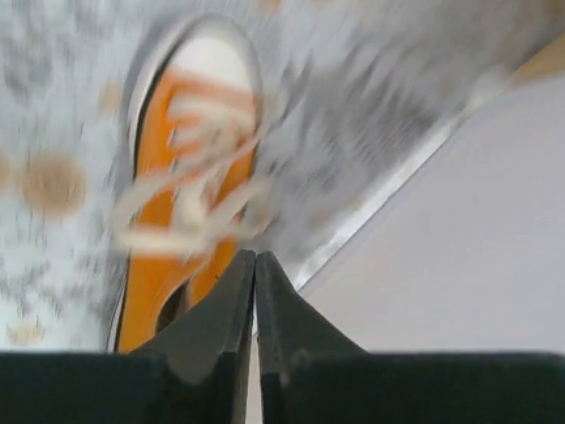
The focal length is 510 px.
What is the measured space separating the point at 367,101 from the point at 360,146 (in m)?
0.039

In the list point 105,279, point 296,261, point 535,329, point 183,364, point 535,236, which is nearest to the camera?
point 183,364

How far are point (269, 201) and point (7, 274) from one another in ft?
0.592

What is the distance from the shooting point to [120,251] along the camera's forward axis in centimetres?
32.7

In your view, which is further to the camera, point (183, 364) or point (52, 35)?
point (52, 35)

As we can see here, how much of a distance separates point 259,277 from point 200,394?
7.5 centimetres

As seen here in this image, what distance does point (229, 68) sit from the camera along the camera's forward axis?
12.22 inches

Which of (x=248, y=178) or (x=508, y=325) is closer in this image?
(x=508, y=325)

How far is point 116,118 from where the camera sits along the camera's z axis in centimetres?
32.5

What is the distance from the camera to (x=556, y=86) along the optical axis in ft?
1.317

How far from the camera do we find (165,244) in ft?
0.813

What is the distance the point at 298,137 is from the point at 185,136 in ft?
0.385

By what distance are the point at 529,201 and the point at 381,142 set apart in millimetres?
153

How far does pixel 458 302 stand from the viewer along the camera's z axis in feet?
0.874

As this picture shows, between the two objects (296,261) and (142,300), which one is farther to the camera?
(296,261)

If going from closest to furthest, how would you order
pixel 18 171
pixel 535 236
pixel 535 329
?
pixel 535 329
pixel 535 236
pixel 18 171

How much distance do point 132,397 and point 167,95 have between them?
0.283 meters

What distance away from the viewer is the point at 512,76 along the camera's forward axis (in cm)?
48.8

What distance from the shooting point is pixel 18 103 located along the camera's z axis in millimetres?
298

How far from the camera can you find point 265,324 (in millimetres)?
92

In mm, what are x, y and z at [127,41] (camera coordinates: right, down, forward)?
(-103, -113, 328)

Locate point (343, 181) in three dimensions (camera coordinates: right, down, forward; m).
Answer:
(0.049, -0.024, 0.410)

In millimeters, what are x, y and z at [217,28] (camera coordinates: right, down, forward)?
(-41, -114, 311)
